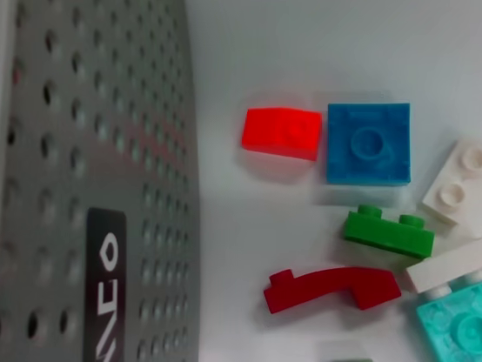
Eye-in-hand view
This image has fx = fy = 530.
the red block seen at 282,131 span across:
0.021 metres
